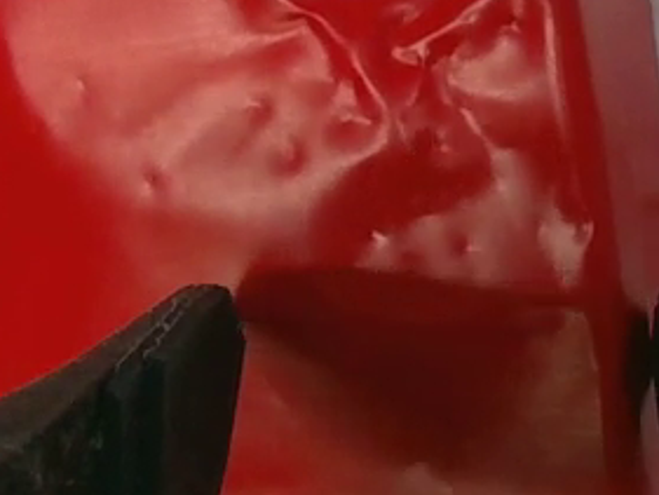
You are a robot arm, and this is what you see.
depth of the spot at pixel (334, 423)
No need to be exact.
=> Maybe 16 cm.
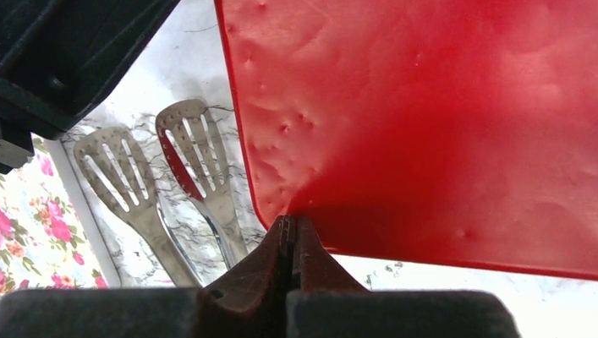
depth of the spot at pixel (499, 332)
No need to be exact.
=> Maybe 3 cm.
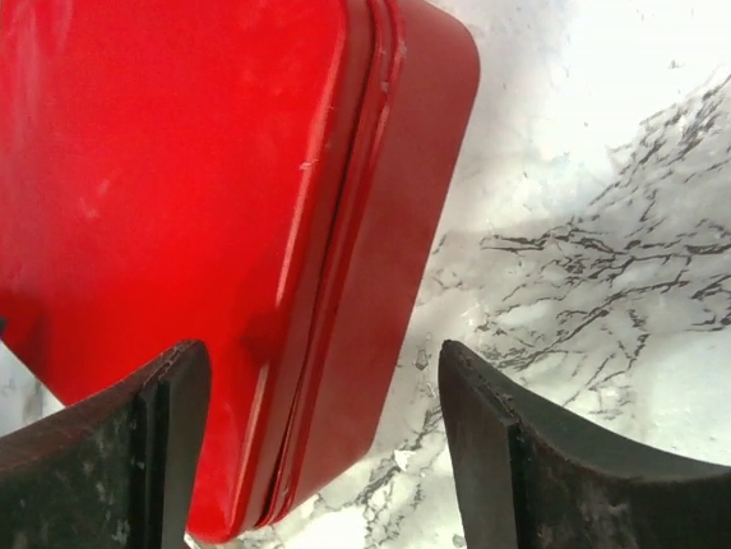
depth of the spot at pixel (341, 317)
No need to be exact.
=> Maybe 16 cm.
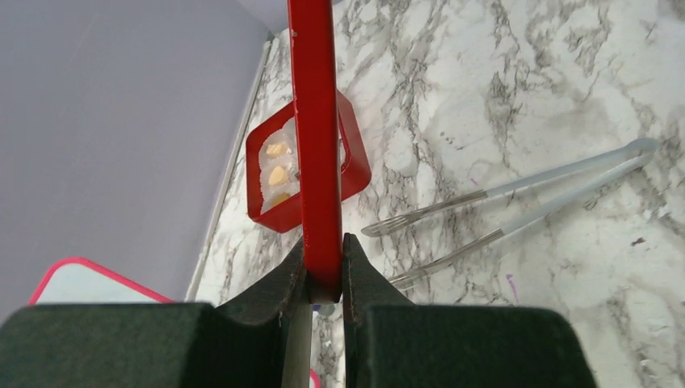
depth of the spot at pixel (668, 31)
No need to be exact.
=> Maybe 34 cm.
